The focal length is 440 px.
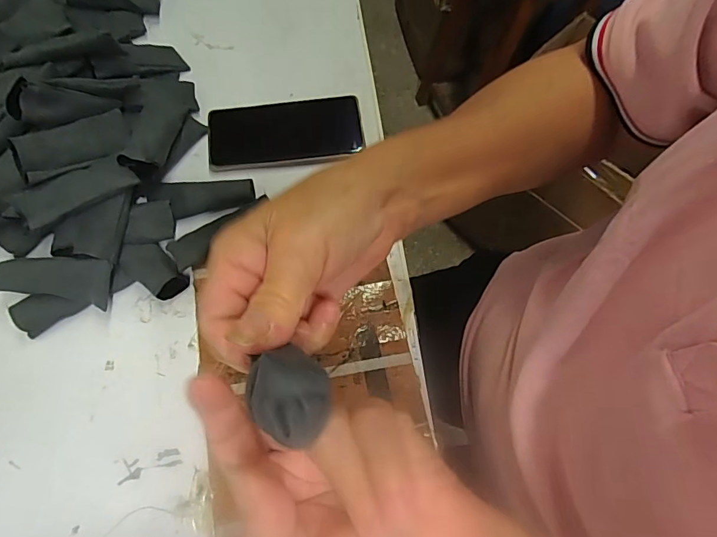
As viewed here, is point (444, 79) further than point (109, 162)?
Yes

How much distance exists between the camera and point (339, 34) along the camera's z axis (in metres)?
0.520

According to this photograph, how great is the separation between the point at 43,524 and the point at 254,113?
418mm

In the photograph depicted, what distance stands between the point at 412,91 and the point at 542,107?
4.194 ft

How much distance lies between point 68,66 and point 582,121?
445 mm

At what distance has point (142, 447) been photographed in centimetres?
34.9

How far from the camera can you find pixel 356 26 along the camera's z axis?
0.529 m

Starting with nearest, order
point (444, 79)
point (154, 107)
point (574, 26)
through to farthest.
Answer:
point (154, 107)
point (574, 26)
point (444, 79)

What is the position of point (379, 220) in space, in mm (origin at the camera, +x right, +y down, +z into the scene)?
(9, -23, 208)

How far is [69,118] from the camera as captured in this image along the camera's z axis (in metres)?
0.361

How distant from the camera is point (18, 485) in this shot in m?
0.333

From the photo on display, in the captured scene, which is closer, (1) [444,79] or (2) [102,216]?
(2) [102,216]

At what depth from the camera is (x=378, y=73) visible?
1446 mm

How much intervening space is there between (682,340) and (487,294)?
0.745 feet

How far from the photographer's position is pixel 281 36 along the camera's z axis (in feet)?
1.725

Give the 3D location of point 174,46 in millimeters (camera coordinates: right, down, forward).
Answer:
(-217, -261, 501)

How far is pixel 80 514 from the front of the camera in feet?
1.075

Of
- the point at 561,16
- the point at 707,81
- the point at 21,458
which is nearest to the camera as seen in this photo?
the point at 707,81

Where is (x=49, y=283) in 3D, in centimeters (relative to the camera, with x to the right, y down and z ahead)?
(-26.4, 1.3, 35.5)

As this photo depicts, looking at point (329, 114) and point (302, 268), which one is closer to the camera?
point (302, 268)

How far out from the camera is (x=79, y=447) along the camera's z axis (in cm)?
34.6

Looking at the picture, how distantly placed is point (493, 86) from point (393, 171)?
0.123 metres

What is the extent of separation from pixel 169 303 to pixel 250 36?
0.339 metres
